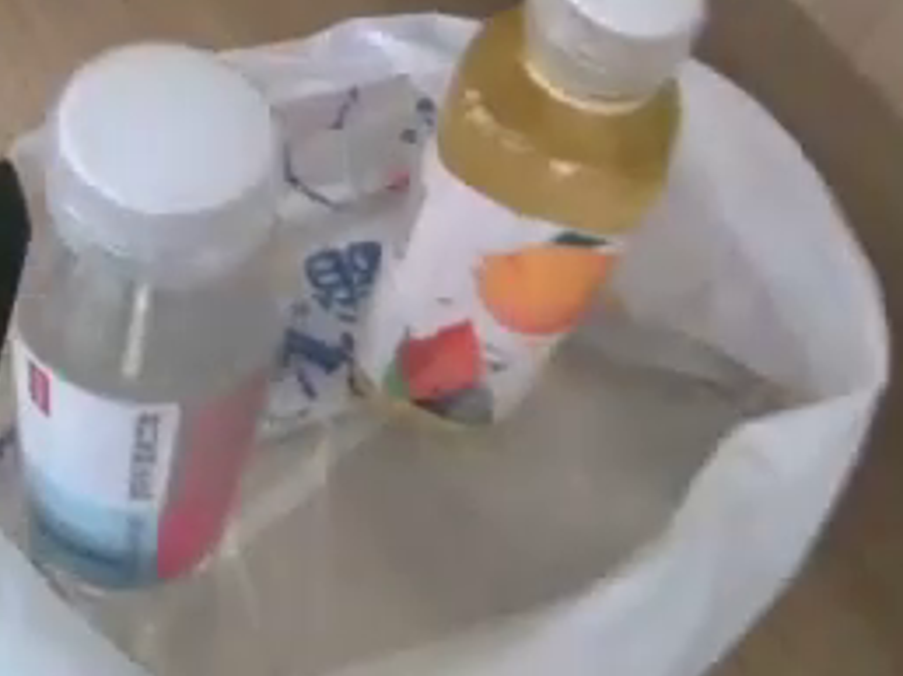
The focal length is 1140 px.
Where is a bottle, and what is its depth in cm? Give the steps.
Position in the image: (558, 120)
Endpoints: (435, 136), (646, 213)
Apparent size = √((646 - 435)² + (213 - 136)²) = 225 px
True size ≈ 5.7 cm
Depth = focal length × true size / apparent size = 1140 × 5.7 / 225 = 28.9 cm
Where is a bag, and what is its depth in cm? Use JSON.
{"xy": [470, 590], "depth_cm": 35.0}
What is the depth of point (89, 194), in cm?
17.9
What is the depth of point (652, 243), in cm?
38.2
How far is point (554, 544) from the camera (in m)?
0.36
